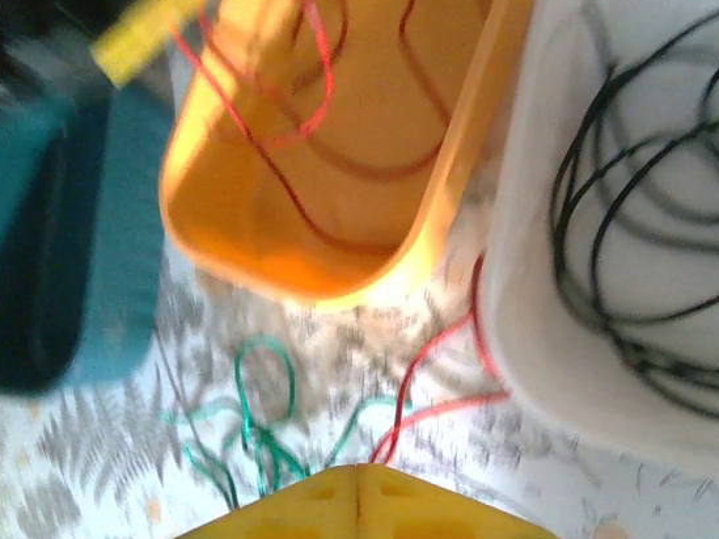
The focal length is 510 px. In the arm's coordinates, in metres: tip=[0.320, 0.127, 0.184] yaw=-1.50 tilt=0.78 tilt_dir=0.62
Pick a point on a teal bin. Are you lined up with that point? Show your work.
Teal bin: pixel (47, 231)
Going straight down, the gripper lands at: (519, 432)
Offset right in the picture ≈ -0.365 m
Offset up in the picture ≈ 0.157 m
Picture right, in the arm's axes = (cos(yaw), sin(yaw)) = (cos(-1.50), sin(-1.50)) = (0.071, -0.997)
Picture up, in the arm's axes = (-sin(yaw), cos(yaw)) = (0.997, 0.071)
Move = offset right × picture right + offset up × picture up = -0.365 × (0.071, -0.997) + 0.157 × (0.997, 0.071) = (0.131, 0.375) m
Goal = tip + move = (0.320, 0.127) + (0.131, 0.375) = (0.451, 0.502) m
Length of the move = √(0.131² + 0.375²) = 0.397 m
Lined up (within 0.02 m)? 0.397 ≥ 0.02, so no
